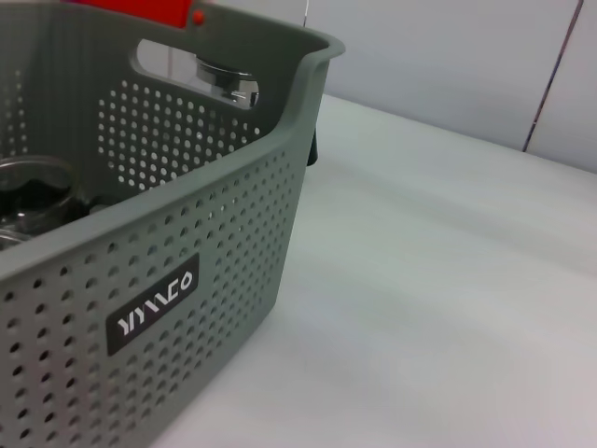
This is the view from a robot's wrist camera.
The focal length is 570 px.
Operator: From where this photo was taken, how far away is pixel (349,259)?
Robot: around 49.6 centimetres
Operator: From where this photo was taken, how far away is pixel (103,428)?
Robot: around 24.5 centimetres
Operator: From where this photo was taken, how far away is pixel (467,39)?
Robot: around 82.2 centimetres
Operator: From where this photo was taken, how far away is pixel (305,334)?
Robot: around 39.9 centimetres
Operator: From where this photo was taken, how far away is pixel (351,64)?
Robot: around 91.2 centimetres
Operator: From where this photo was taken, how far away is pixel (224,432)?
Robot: around 31.7 centimetres
